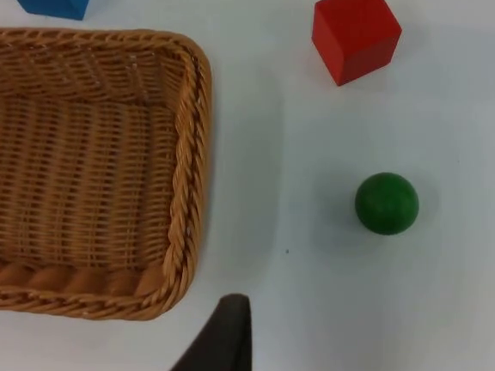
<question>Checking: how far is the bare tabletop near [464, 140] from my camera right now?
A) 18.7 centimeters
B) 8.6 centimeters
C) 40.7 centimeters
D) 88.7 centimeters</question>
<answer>C)</answer>
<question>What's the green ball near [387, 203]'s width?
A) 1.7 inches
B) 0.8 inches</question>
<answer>A)</answer>
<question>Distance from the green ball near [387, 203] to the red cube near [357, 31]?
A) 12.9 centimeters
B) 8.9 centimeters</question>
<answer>A)</answer>
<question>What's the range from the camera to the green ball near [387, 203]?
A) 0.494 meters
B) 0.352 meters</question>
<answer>B)</answer>
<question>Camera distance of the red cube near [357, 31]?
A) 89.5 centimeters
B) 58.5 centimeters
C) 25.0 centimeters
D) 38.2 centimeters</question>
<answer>D)</answer>
